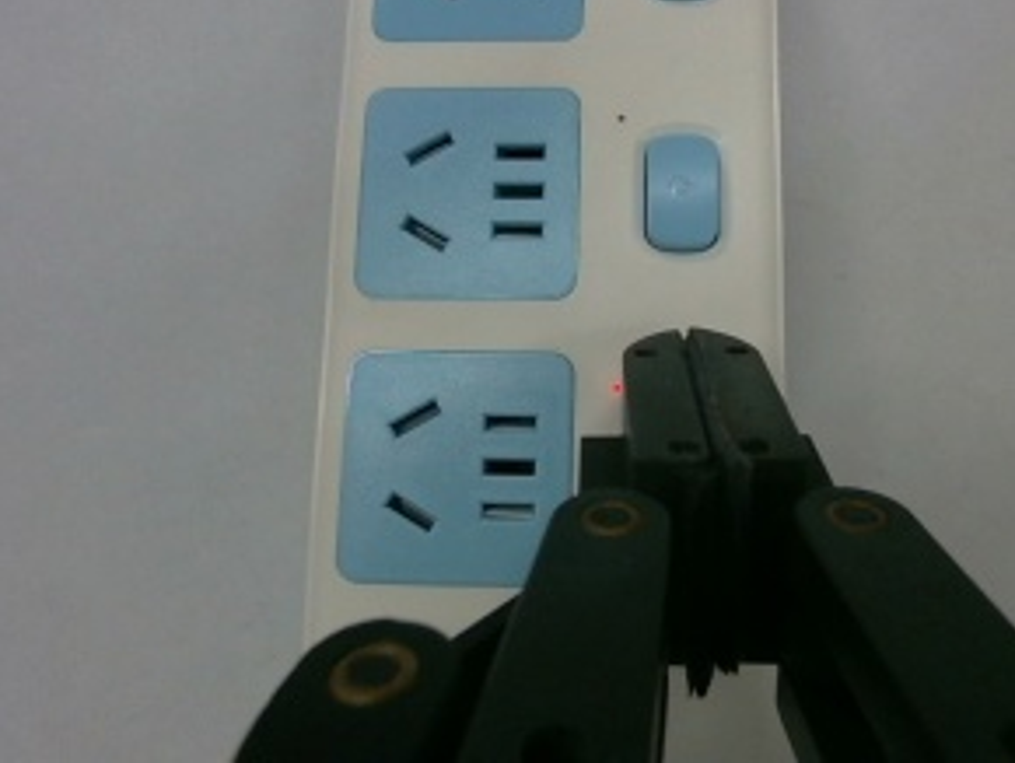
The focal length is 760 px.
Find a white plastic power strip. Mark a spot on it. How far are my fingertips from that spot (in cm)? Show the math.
Where the fingertips would meet: pixel (688, 393), depth ≈ 11.4 cm
White plastic power strip: pixel (666, 61), depth ≈ 12.1 cm
Ahead = object depth − fingertip depth = 12.1 − 11.4 = 0.7 cm
Right of the fingertips ≈ -0.3 cm
Down from the fingertips ≈ -5.2 cm
Total distance = √(ahead² + right² + down²) = √(0.7² + (-0.3)² + (-5.2)²) = 5.3 cm
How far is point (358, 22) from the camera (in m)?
0.124
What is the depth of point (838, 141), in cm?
14.9
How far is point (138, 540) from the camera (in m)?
0.141
